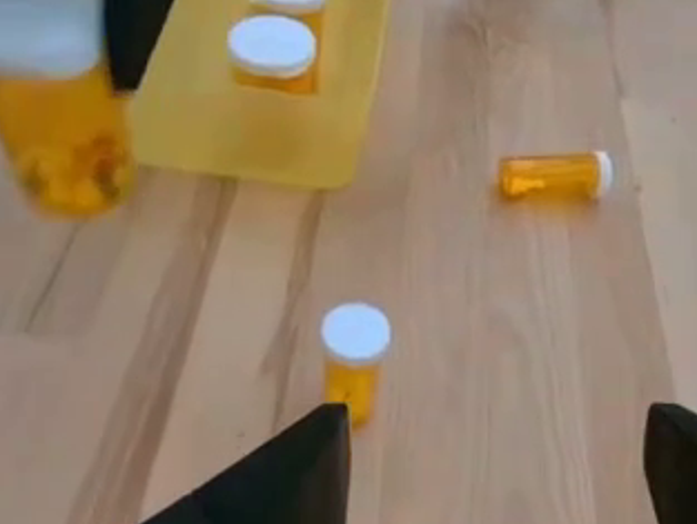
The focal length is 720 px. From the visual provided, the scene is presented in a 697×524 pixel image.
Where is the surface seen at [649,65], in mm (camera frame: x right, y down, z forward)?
(223, -145, 523)

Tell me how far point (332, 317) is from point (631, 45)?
386 mm

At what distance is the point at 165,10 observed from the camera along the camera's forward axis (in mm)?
233

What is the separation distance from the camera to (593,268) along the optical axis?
38.5 cm

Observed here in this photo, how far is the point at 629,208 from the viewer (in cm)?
42.0

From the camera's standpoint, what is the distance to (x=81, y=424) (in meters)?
0.311

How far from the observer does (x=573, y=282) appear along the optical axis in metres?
0.379

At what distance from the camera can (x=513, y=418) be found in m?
0.322

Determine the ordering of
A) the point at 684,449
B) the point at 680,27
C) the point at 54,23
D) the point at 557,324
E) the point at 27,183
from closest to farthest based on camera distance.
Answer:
1. the point at 684,449
2. the point at 54,23
3. the point at 27,183
4. the point at 557,324
5. the point at 680,27

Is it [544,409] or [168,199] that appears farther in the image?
[168,199]

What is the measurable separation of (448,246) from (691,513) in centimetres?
30.9

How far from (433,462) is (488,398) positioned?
43 mm

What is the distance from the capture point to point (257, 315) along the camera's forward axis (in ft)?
1.157

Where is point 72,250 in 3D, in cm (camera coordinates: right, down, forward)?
(-13.4, -0.5, 37.2)

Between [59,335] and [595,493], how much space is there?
249 millimetres

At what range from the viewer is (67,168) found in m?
0.246

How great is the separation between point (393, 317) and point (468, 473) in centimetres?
8.8

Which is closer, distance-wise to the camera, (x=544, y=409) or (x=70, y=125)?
(x=70, y=125)

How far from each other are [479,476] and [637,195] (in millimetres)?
219

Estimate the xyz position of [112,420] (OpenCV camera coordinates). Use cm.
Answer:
(-9.8, 6.7, 31.2)

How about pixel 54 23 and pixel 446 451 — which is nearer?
pixel 54 23

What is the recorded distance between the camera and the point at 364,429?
0.315 m

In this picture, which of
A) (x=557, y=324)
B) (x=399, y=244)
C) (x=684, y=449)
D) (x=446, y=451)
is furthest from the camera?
(x=399, y=244)
